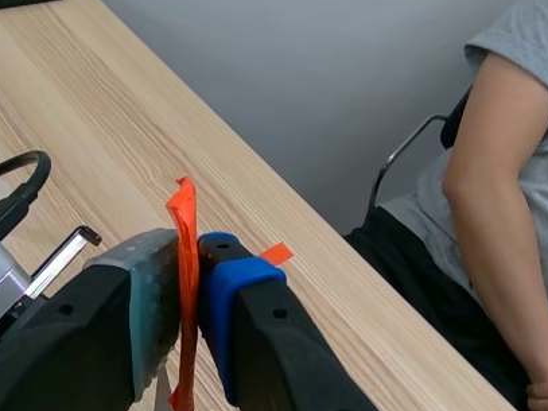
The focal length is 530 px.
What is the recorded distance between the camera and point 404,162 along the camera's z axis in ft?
3.435

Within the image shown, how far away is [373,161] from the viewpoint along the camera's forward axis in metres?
1.120

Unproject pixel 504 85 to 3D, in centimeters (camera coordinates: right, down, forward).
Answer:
(29.5, -15.3, 70.5)

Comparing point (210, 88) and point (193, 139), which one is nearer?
point (193, 139)

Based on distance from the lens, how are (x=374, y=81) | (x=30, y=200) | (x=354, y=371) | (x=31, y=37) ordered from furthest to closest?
(x=374, y=81) > (x=31, y=37) > (x=354, y=371) > (x=30, y=200)

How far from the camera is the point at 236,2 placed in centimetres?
87.7

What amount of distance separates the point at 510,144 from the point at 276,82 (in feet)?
1.455

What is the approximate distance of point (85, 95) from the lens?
618mm

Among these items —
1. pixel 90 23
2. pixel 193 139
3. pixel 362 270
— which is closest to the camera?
pixel 362 270

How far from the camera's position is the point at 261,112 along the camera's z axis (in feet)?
3.400

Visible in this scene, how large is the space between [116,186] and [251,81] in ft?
1.661

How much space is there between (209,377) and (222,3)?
2.145ft

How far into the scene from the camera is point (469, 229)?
694mm

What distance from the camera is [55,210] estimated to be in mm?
500

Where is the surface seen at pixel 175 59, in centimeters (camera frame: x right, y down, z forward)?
(-17.7, -26.0, 95.2)

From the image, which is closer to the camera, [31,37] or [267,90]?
[31,37]

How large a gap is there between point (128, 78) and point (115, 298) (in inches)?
24.07

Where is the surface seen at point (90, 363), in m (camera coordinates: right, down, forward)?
(-0.030, 0.026, 0.083)

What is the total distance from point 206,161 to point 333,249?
17.3cm

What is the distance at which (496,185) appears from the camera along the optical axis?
68.5 centimetres

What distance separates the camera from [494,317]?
27.02 inches

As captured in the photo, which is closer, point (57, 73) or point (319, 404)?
point (319, 404)

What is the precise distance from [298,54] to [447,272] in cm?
45.9
